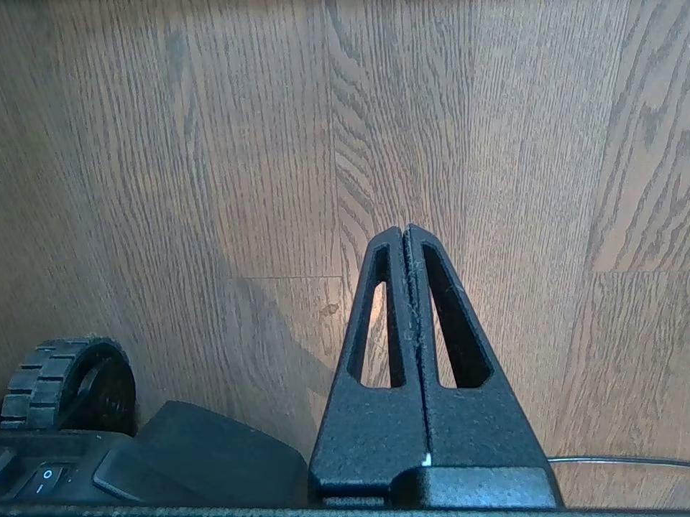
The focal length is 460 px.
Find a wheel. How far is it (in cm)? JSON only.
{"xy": [72, 383], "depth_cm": 44.0}
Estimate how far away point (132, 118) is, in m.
0.430
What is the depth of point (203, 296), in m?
0.503
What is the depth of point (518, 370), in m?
0.517
